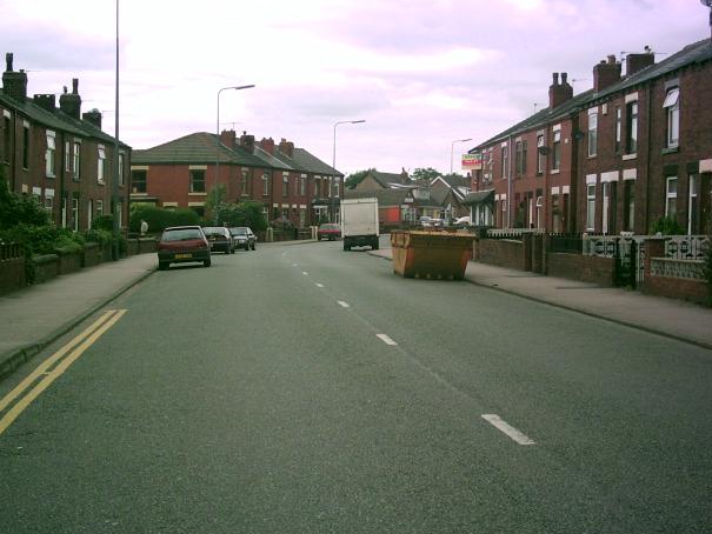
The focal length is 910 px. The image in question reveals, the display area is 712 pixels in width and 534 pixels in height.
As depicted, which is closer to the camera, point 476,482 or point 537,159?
point 476,482

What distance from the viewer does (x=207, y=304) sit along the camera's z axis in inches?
770

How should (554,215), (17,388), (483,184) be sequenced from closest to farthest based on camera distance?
1. (17,388)
2. (554,215)
3. (483,184)

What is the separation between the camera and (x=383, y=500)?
5624 mm

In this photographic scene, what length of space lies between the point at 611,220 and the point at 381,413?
29248 millimetres

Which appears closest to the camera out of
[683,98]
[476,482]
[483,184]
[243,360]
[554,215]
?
[476,482]

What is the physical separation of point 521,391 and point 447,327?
5.88 meters

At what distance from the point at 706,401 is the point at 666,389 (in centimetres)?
66

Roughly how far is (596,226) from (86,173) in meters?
28.3

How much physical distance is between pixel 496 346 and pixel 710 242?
25.4 ft

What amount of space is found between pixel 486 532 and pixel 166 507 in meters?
1.92

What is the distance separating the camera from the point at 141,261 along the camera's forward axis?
38784 mm

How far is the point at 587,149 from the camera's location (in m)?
39.1

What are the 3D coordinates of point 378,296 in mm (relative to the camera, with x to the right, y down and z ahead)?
(534, 718, 21690)

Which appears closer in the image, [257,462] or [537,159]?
[257,462]

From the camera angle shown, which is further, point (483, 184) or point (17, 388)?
point (483, 184)

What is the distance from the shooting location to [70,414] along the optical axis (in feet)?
27.0

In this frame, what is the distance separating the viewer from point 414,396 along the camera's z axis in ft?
29.7

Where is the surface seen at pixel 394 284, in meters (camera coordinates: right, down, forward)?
(1.14, 0.50, 26.67)

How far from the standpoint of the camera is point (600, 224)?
36.9 m

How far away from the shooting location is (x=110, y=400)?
350 inches

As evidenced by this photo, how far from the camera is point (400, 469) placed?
631 cm

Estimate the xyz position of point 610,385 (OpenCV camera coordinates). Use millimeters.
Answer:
(2762, 1285, 9896)
